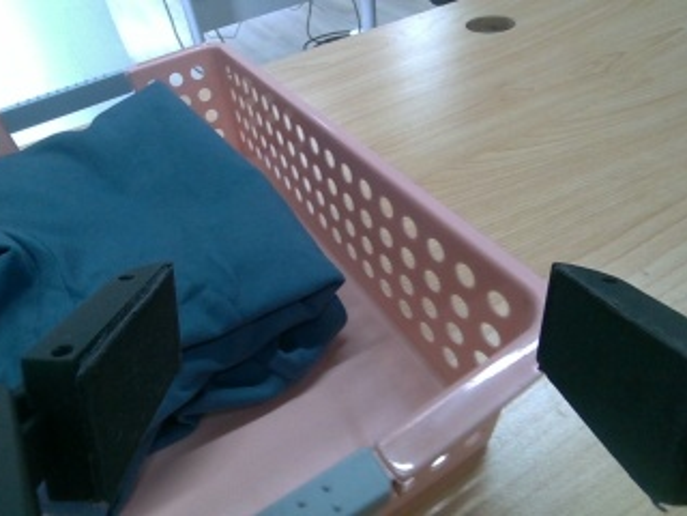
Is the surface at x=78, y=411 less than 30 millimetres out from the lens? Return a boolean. False
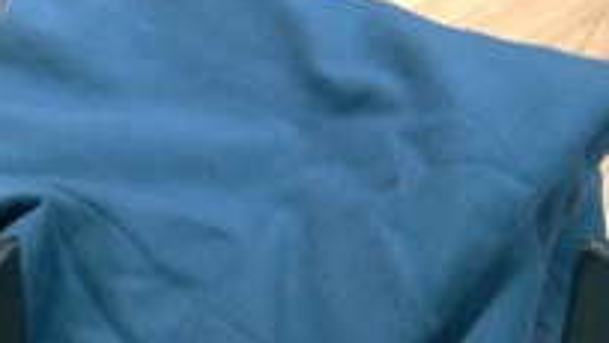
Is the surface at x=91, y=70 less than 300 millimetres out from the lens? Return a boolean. True
